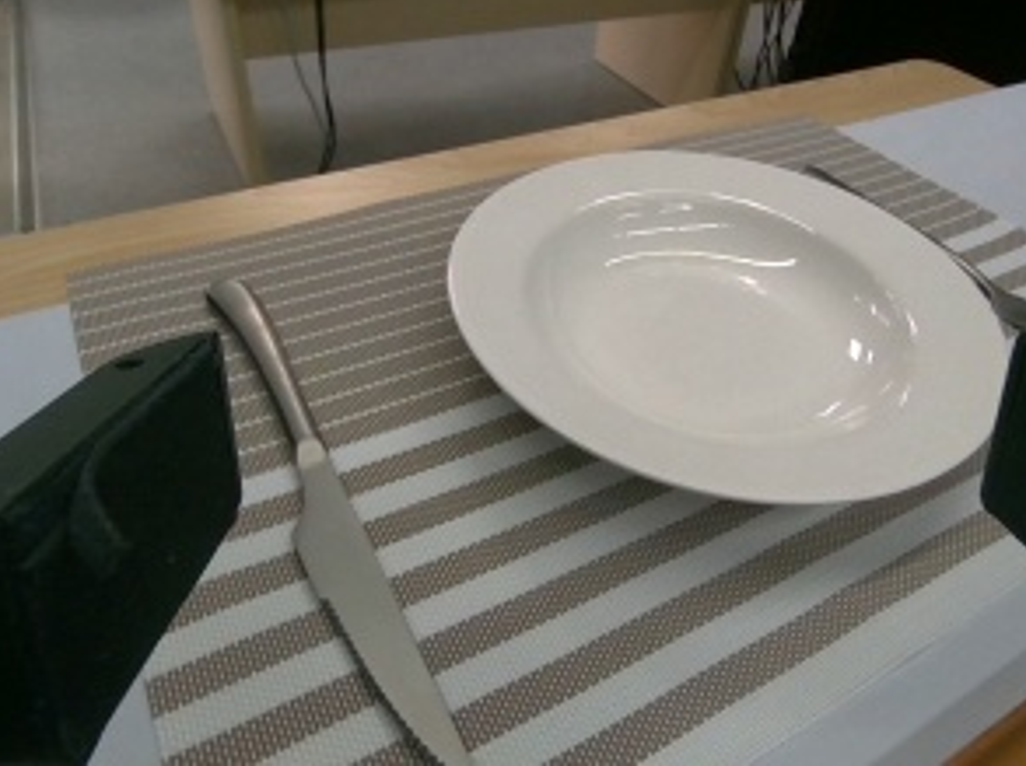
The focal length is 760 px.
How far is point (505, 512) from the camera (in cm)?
25.2
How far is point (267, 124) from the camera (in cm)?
201.4
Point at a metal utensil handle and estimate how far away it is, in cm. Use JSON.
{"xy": [232, 299], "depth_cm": 31.6}
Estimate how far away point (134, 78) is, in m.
2.15
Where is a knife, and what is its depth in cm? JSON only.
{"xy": [334, 547], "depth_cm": 23.7}
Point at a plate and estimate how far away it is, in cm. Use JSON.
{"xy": [716, 320], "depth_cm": 33.0}
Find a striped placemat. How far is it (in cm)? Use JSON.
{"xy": [649, 620], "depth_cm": 22.7}
